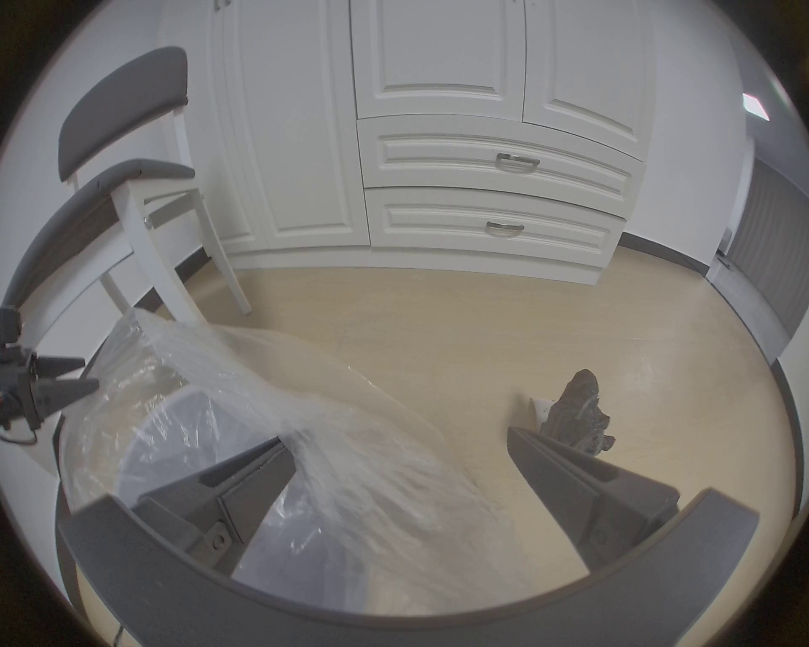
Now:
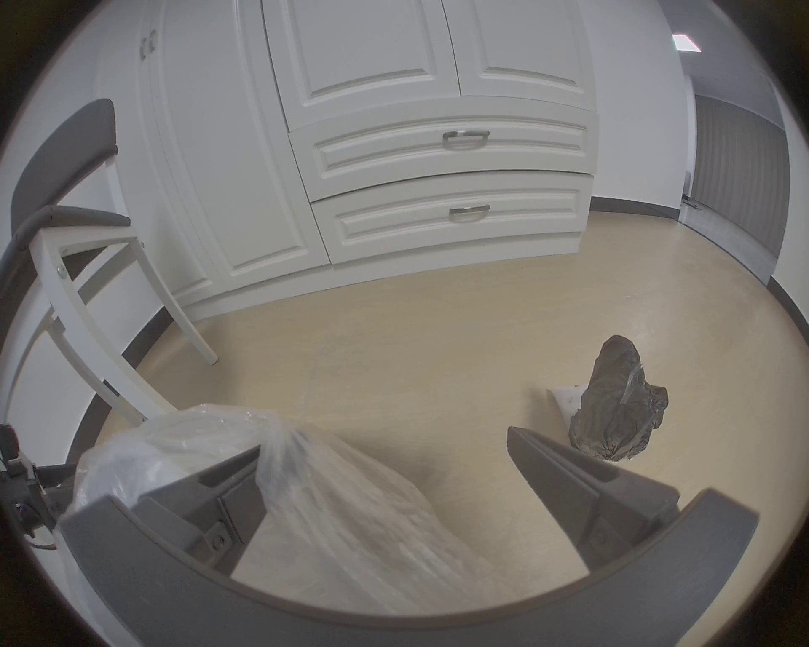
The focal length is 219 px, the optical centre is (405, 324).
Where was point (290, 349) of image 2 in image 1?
[322, 315]
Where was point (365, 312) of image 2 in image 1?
[394, 297]
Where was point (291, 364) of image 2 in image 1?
[322, 328]
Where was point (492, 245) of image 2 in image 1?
[518, 261]
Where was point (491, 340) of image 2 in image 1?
[495, 347]
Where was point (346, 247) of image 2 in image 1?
[388, 234]
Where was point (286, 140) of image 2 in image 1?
[353, 127]
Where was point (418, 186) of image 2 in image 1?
[464, 196]
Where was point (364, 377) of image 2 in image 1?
[385, 353]
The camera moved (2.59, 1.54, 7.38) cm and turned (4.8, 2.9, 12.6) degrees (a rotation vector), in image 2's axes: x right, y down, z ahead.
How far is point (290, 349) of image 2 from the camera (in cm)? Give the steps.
Match in image 1: (322, 315)
Lens distortion: too large to triangulate
Depth ≈ 47.8 cm
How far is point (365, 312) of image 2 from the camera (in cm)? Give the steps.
Match in image 1: (394, 297)
Lens distortion: small
Corrected for the turn = (394, 297) rotated by (-4.8, -2.9, -12.6) degrees = (379, 320)
Shift in x = 379 − 365 = 14 px
Pixels from centre = 379 − 405 = -26 px
Depth = (focal length × move right − pixels from centre × move ahead) / shift = (219 × 2.59 − (-26) × 7.38) / 14 = (567.21 − (-191.88)) / 14 = 759.09 / 14 = 54.2 cm
